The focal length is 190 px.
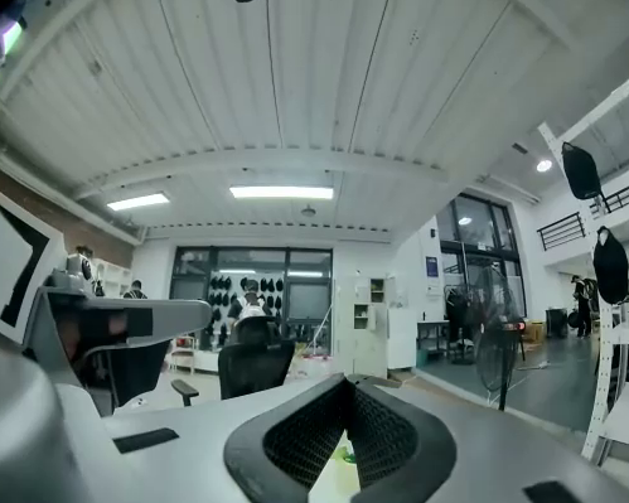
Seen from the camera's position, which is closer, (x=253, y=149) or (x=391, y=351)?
(x=253, y=149)

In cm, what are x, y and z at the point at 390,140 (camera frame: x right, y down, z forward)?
(73.0, -116.7, 176.3)

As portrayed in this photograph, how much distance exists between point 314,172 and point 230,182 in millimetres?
1167

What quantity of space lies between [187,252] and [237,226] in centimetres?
139.4

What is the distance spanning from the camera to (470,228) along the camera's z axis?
13.881 feet

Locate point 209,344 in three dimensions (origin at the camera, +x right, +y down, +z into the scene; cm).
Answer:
(-211.0, 173.5, 331.3)

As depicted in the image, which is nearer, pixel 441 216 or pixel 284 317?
pixel 284 317

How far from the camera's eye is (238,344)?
0.77 metres

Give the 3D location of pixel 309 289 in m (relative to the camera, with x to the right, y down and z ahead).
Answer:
(-0.108, 0.734, 3.689)

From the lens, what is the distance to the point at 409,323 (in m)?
2.65

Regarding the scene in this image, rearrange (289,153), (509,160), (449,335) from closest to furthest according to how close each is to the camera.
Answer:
(289,153), (449,335), (509,160)

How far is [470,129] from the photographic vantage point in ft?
4.49

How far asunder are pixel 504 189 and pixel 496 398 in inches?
246.21

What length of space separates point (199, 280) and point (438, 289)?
492.9 centimetres

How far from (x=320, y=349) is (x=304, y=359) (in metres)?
0.63

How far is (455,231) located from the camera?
13.759ft

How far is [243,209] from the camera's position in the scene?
3.26 meters

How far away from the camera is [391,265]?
354.0 centimetres

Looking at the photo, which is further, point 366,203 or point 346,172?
point 366,203

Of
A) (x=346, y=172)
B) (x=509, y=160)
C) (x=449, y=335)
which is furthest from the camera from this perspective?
(x=509, y=160)

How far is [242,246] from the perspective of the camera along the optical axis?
158.33 inches

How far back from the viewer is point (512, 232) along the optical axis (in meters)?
4.21

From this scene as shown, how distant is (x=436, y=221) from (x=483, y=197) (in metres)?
2.61
